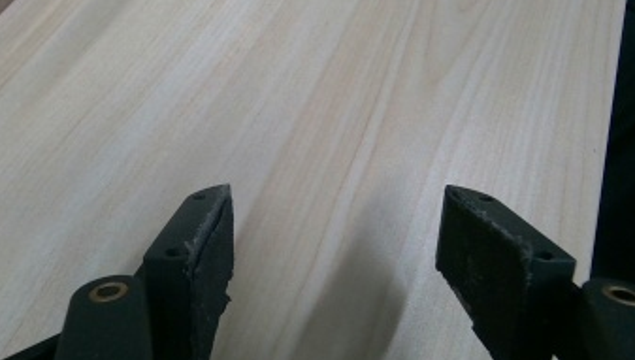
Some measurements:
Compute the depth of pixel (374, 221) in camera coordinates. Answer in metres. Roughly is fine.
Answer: 0.13 m
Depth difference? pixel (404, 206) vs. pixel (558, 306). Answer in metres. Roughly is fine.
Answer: 0.06 m
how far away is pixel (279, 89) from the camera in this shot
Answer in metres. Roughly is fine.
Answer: 0.14 m
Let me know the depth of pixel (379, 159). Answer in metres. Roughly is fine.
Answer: 0.14 m
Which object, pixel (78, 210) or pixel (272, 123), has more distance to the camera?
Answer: pixel (272, 123)
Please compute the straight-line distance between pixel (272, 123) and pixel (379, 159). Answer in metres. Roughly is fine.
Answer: 0.04 m
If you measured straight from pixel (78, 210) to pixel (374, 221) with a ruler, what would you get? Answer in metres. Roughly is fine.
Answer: 0.09 m
